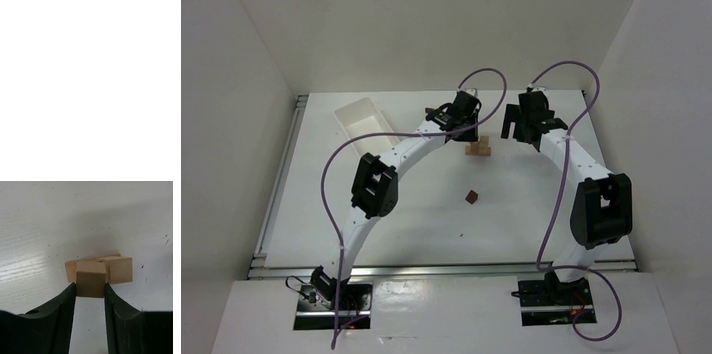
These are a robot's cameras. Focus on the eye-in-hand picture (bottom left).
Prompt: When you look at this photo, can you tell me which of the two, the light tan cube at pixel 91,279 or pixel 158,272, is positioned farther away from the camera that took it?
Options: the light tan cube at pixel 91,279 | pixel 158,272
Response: pixel 158,272

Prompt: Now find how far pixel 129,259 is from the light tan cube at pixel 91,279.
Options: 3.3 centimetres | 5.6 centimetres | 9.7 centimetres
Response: 5.6 centimetres

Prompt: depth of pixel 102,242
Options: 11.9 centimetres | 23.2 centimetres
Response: 23.2 centimetres

